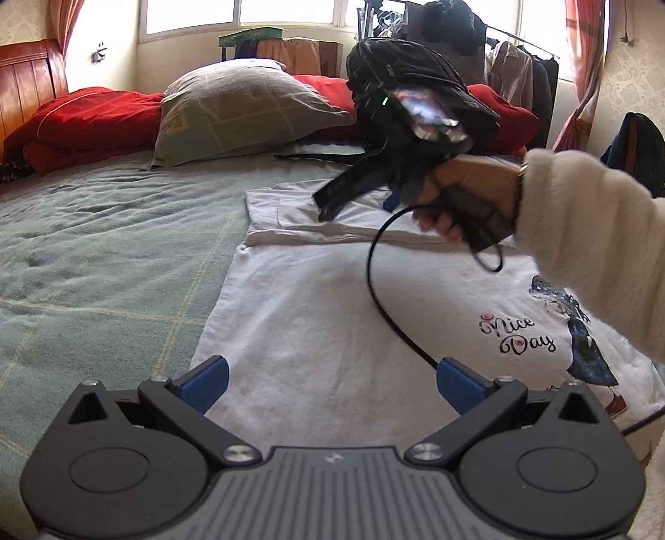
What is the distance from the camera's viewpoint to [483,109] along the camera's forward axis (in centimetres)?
63.4

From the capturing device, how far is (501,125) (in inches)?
34.07

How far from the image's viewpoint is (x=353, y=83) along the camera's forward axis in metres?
0.699

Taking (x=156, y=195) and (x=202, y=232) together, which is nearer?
(x=202, y=232)

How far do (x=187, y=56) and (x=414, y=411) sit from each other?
281.8 cm

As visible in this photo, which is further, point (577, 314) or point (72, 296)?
point (577, 314)

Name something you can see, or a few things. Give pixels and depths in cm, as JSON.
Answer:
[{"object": "green bedspread", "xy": [100, 251], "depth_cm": 30.4}, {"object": "shirt", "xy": [337, 320], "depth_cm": 24.7}]

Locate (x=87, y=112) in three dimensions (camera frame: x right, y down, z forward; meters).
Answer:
(-0.719, -0.477, 0.652)

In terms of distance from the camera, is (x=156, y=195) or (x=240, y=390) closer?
(x=240, y=390)

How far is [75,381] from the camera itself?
0.168 metres

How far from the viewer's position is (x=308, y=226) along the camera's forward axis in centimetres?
35.3

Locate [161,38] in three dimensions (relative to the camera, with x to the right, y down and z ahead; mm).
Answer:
(-1401, -1931, 1835)

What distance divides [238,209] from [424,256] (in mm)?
247

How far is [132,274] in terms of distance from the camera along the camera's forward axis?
27.7 centimetres

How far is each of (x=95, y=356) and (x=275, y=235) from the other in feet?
0.709

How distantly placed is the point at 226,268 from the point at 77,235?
256 millimetres

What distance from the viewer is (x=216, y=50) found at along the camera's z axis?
197.3cm

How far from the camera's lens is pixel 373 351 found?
0.734ft
